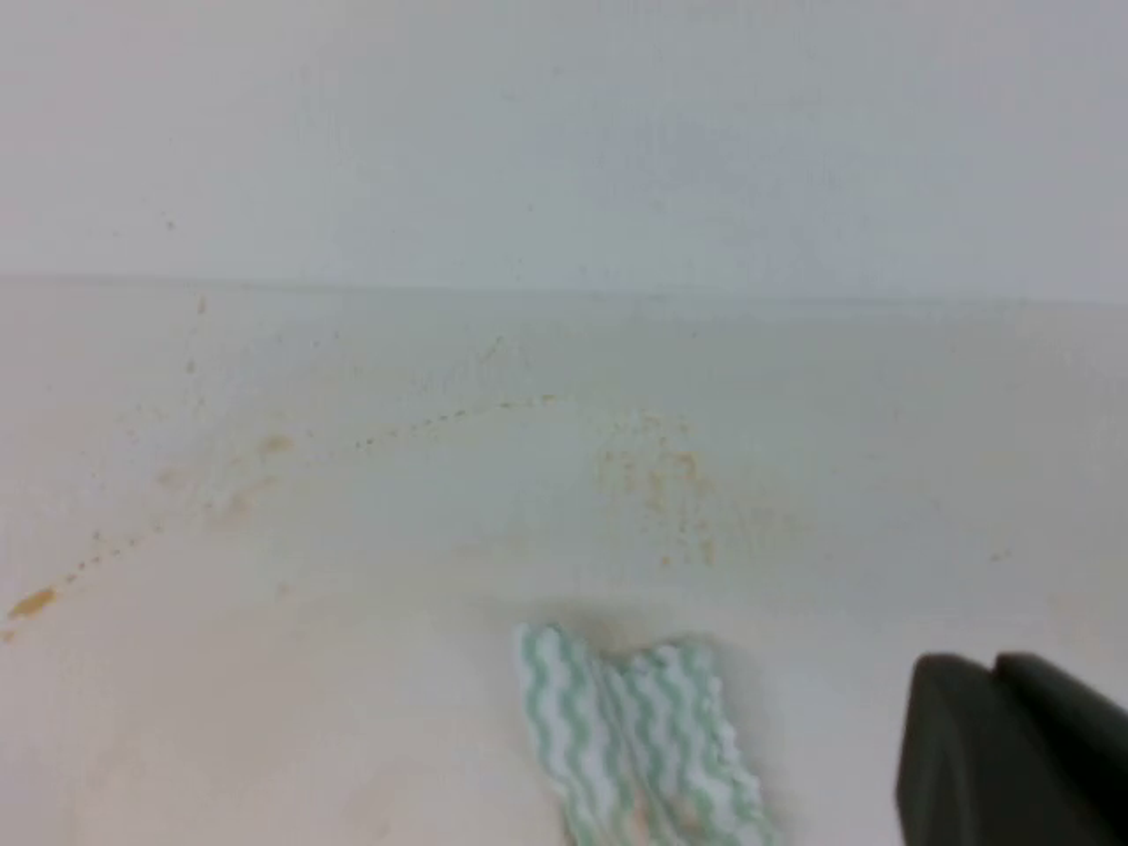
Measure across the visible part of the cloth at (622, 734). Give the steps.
True size ≈ 8.2 cm
Endpoints: (531, 734), (737, 734)
Size in the image = 737 − 531 = 206 px
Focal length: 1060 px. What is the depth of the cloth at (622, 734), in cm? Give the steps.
Distance = focal length × true size ÷ size in the image = 1060 × 8.2 ÷ 206 = 42.2 cm
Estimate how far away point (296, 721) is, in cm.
46.2
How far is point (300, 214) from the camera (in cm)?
61.4
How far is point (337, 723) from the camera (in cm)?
46.0
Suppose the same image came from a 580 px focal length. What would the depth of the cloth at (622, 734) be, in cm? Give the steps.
Distance = focal length × true size ÷ size in the image = 580 × 8.2 ÷ 206 = 23.1 cm
